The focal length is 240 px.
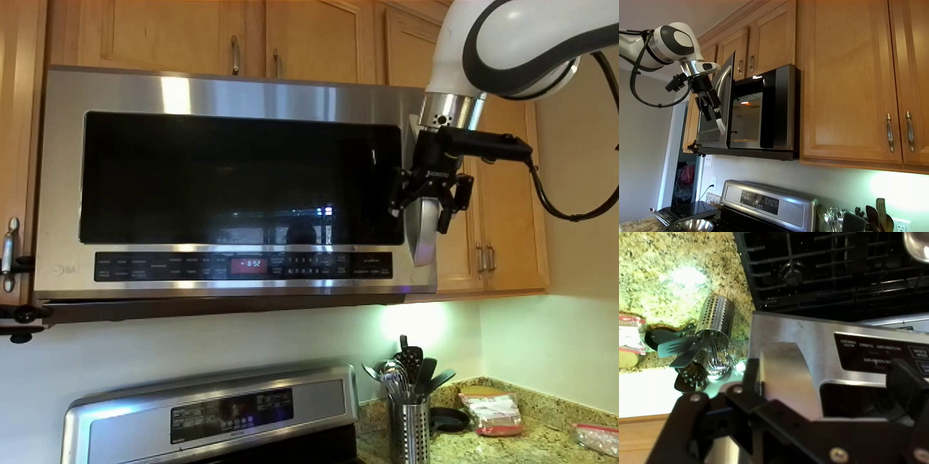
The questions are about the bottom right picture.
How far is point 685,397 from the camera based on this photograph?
4.21 inches

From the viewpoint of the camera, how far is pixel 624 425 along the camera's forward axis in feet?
1.751

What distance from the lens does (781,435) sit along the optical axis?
8.2 cm

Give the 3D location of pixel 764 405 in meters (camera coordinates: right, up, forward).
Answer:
(-0.004, -0.024, 0.098)

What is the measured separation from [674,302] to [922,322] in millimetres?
907

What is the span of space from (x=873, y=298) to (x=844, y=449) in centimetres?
92.1

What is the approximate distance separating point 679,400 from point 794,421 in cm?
5.4

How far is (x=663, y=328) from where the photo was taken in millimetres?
1032

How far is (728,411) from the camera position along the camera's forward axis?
113 millimetres

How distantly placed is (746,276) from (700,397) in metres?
0.785

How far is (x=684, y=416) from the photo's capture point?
9.6cm

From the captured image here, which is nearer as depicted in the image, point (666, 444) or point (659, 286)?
point (666, 444)

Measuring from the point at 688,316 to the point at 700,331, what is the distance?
21.4 cm

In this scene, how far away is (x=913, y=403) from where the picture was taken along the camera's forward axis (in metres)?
0.129

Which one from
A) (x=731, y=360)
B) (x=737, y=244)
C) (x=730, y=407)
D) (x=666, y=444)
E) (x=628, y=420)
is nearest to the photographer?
(x=666, y=444)

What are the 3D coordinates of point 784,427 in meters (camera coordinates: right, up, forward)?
(0.004, -0.028, 0.083)

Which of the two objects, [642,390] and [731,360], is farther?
[642,390]

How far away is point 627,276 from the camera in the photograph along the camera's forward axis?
33.47 inches

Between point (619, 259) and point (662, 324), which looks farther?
point (662, 324)

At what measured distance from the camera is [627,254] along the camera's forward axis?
0.789 meters

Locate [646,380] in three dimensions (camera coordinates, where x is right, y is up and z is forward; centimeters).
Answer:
(-56.5, -14.4, 107.0)

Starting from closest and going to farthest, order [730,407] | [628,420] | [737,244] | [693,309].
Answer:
1. [730,407]
2. [628,420]
3. [737,244]
4. [693,309]
